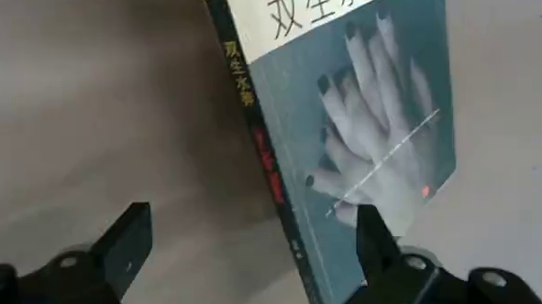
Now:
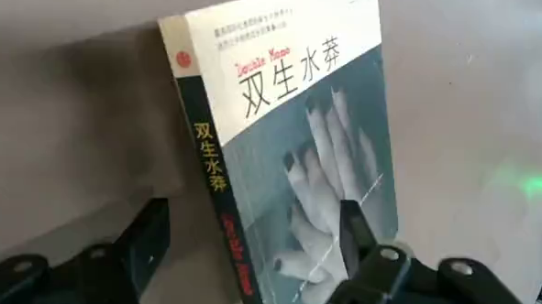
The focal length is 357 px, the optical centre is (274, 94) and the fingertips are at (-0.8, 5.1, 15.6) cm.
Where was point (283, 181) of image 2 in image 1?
[316, 103]
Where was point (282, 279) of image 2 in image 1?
[315, 194]
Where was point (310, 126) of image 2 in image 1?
[349, 52]
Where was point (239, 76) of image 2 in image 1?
out of view
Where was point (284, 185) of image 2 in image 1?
[318, 107]
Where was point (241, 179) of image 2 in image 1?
[270, 96]
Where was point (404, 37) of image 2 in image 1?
out of view
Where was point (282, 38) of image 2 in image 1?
out of view
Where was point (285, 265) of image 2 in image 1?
[318, 182]
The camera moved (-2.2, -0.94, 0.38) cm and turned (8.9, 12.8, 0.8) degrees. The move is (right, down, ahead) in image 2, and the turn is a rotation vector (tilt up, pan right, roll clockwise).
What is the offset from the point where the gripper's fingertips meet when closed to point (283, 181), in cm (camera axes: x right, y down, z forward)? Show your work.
Same point in image 1: (316, 103)
Lens distortion: small
Corrected for the turn = (316, 103) rotated by (-8.9, -12.8, -0.8) degrees = (236, 159)
Disparity in x = 236 - 283 = -47 px
Pixels from centre = 236 - 274 = -38 px
Depth = (focal length * move right - pixels from centre * move ahead) / disparity = (357 * (-2.2) - (-38) * 0.38) / (-47) = (-785.4 - (-14.44)) / (-47) = -770.96 / (-47) = 16.4 cm
Right of the camera = (x - centre x) * depth / focal length = (283 - 274) * 16.4 / 357 = 0.4 cm
Down from the camera = (y - centre y) * depth / focal length = (181 - 94) * 16.4 / 357 = 4.0 cm
Offset = (right, down, depth) - fingertips = (0.4, 4.0, 16.4) - (-0.8, 5.1, 15.6) = (1.2, -1.1, 0.8) cm
Would closing now pinch that exact spot? maybe
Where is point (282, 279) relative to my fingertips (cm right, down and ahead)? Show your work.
Same point in image 1: (315, 194)
Lens distortion: small
Corrected for the turn = (315, 194) rotated by (-8.9, -12.8, -0.8) degrees = (237, 257)
Disparity in x = 237 - 282 = -45 px
Pixels from centre = 237 - 274 = -37 px
Depth = (focal length * move right - pixels from centre * move ahead) / disparity = (357 * (-2.2) - (-37) * 0.38) / (-45) = (-785.4 - (-14.06)) / (-45) = -771.34 / (-45) = 17.1 cm
Right of the camera = (x - centre x) * depth / focal length = (282 - 274) * 17.1 / 357 = 0.4 cm
Down from the camera = (y - centre y) * depth / focal length = (279 - 94) * 17.1 / 357 = 8.9 cm
Offset = (right, down, depth) - fingertips = (0.4, 8.9, 17.1) - (-0.8, 5.1, 15.6) = (1.2, 3.8, 1.5) cm
Would closing now pinch that exact spot? no
